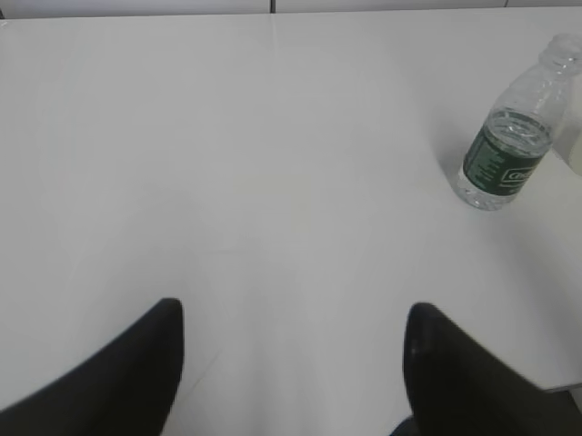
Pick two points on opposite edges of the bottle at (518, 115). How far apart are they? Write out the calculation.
Physical size ≈ 5.2 cm
Edges: (496, 99), (553, 140)
Size in pixels = √((553 − 496)² + (140 − 99)²) = 70 px
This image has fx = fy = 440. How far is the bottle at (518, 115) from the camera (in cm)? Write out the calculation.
Distance = focal length × physical size ÷ size in pixels = 440 × 5.2 ÷ 70 = 32.7 cm
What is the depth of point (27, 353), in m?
0.31
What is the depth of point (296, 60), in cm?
55.8
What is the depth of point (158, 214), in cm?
39.1
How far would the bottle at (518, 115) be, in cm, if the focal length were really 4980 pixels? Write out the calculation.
Distance = focal length × physical size ÷ size in pixels = 4980 × 5.2 ÷ 70 = 369.9 cm
